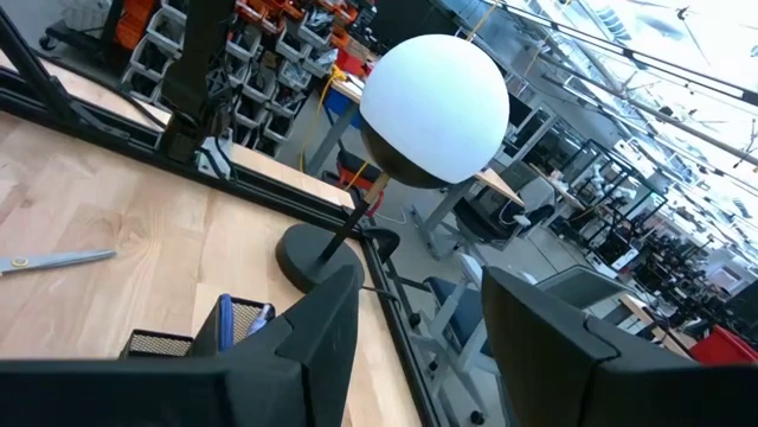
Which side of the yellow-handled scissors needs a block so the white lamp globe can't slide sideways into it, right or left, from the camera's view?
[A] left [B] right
[B] right
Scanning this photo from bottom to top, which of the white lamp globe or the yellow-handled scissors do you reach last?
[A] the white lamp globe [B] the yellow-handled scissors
[A] the white lamp globe
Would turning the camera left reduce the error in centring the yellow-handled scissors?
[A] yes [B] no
[A] yes
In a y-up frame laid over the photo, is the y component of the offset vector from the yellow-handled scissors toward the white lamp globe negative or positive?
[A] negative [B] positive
[B] positive
